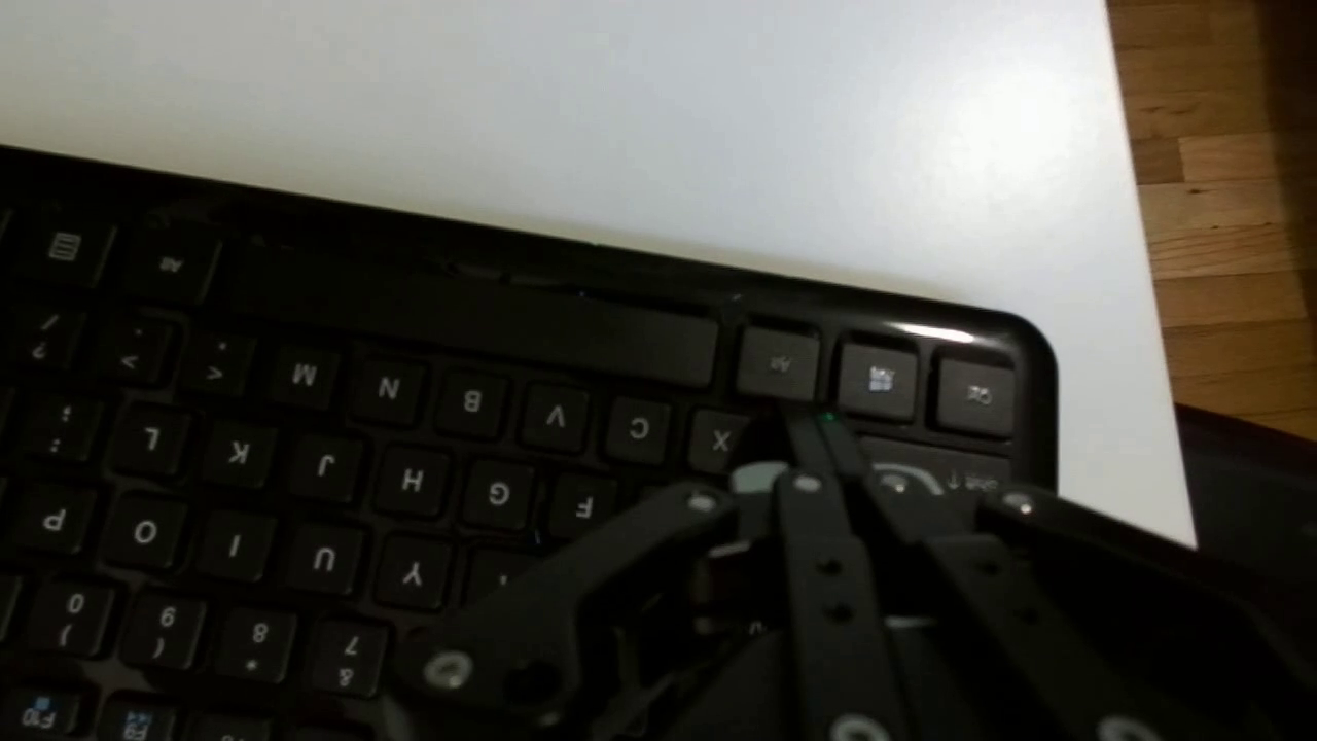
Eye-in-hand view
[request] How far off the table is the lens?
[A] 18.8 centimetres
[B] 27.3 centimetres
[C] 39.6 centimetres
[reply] A
